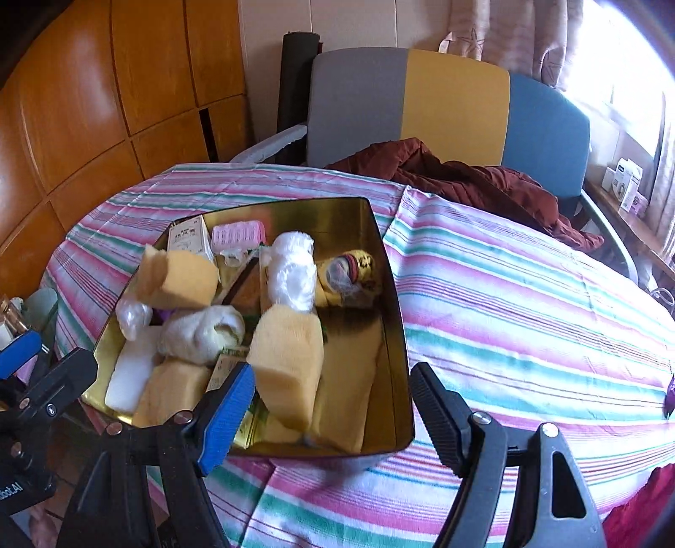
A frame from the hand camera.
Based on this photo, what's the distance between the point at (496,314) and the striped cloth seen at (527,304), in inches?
2.4 inches
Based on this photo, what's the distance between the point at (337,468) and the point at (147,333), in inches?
8.6 inches
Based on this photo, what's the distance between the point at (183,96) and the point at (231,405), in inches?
48.6 inches
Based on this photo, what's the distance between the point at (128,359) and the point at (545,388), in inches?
16.4 inches
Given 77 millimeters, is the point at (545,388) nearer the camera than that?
No
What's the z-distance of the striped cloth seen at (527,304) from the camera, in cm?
25.0 centimeters
